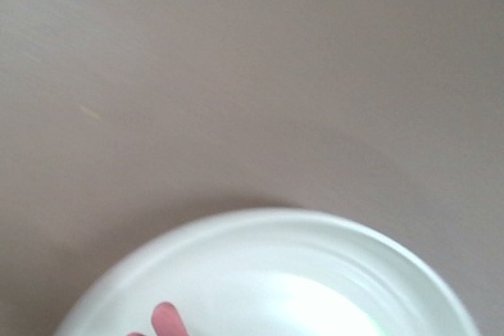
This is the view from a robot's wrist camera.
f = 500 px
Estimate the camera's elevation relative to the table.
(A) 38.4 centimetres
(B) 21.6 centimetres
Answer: B
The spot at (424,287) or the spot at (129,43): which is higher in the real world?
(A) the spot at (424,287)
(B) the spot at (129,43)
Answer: A
